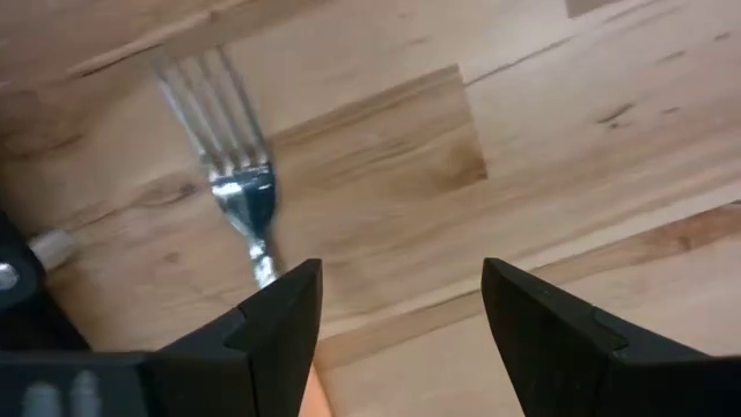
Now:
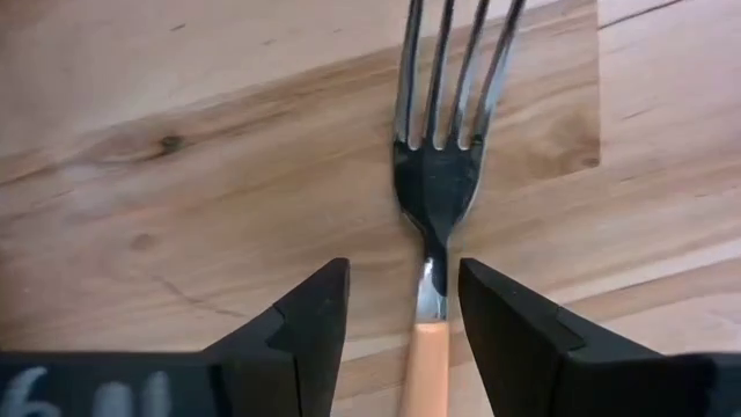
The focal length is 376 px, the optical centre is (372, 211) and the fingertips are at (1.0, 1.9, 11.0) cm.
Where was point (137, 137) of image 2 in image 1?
[167, 187]
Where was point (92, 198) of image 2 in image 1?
[141, 229]
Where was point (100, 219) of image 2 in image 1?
[146, 243]
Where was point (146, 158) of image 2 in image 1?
[174, 199]
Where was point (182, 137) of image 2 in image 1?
[194, 184]
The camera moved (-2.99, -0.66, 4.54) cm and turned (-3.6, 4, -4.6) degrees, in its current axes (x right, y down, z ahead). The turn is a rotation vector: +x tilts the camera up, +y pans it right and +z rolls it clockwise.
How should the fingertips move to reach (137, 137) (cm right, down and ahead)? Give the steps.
Same point in image 1: (167, 187)
Lens distortion: small
With the camera's turn undone = (167, 187) rotated by (3.6, -4, 4.6) degrees = (134, 143)
Shift in y = 143 - 137 = 6 px, too small to triangulate
Depth by eye ≈ 9.3 cm
Right of the camera = (x - centre x) × depth / focal length = (137 - 372) × 9.3 / 376 = -5.8 cm
Down from the camera = (y - centre y) × depth / focal length = (137 - 211) × 9.3 / 376 = -1.8 cm
From the fingertips = (right, down, depth) - fingertips = (-5.8, -1.8, 9.3) - (1.0, 1.9, 11.0) = (-6.8, -3.7, -1.7) cm
Between the fingers? no
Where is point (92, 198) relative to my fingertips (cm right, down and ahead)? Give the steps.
Same point in image 1: (141, 229)
Lens distortion: small
With the camera's turn undone = (141, 229) rotated by (3.6, -4, 4.6) degrees = (103, 185)
Shift in y = 185 - 198 = -13 px
Pixels from centre = 185 - 211 = -26 px
Depth = (focal length × move down - pixels from centre × move ahead) / shift = (376 × (-0.66) - (-26) × 4.54) / (-13) = (-248.16 - (-118.04)) / (-13) = -130.12 / (-13) = 10.0 cm
Right of the camera ≈ -7.6 cm
Down from the camera ≈ -0.3 cm
From the fingertips = (right, down, depth) - fingertips = (-7.6, -0.3, 10.0) - (1.0, 1.9, 11.0) = (-8.6, -2.2, -1.0) cm
Between the fingers? no
